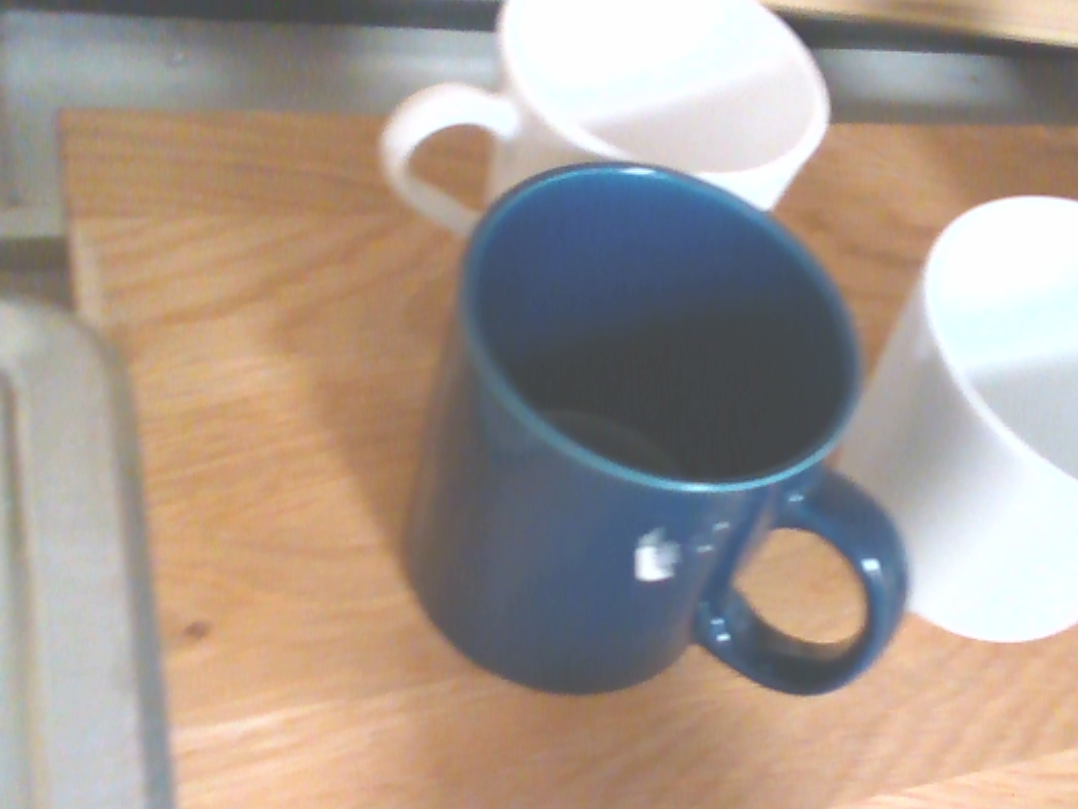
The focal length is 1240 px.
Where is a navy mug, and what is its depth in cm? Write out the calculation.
Pixel: (645, 389)
Edges: (656, 169), (656, 672)
Size in pixels = 672 - 169 = 503 px
Physical size: about 12.6 cm
Depth = focal length * physical size / size in pixels = 1240 * 12.6 / 503 = 31.1 cm
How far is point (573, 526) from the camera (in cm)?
25.8
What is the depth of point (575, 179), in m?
0.282
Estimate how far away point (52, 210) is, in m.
0.471
